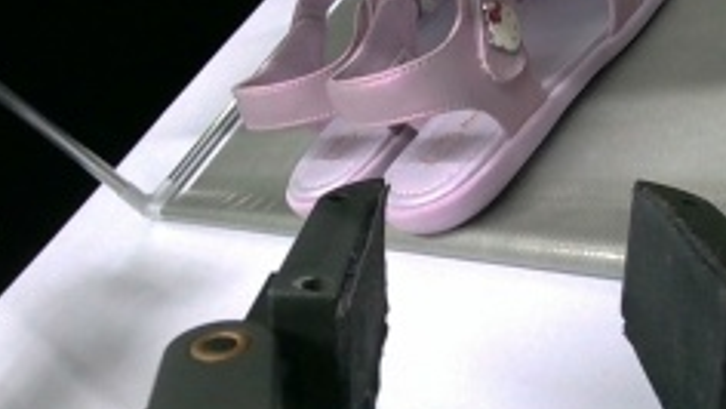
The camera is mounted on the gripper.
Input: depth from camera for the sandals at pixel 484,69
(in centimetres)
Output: 19.7 centimetres
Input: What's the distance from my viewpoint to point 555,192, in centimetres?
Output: 21.0 centimetres
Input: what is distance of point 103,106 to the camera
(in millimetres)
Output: 1179 millimetres
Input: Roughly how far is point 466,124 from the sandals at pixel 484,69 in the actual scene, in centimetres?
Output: 4.1 centimetres
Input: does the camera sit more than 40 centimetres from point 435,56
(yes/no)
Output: No
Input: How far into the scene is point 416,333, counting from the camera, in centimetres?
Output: 21.5 centimetres
